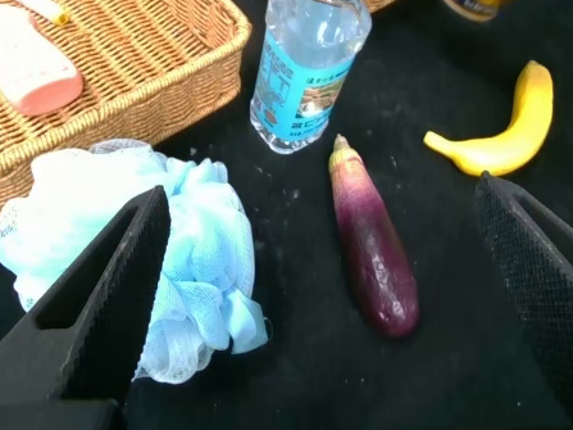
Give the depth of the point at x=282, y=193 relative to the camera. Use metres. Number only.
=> 0.337
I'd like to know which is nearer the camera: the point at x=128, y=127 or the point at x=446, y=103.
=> point at x=128, y=127
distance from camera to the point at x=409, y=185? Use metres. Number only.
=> 0.364
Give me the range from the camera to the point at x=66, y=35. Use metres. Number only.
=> 0.352
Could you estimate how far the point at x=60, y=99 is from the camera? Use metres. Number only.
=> 0.314
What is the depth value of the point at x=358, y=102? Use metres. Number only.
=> 0.394
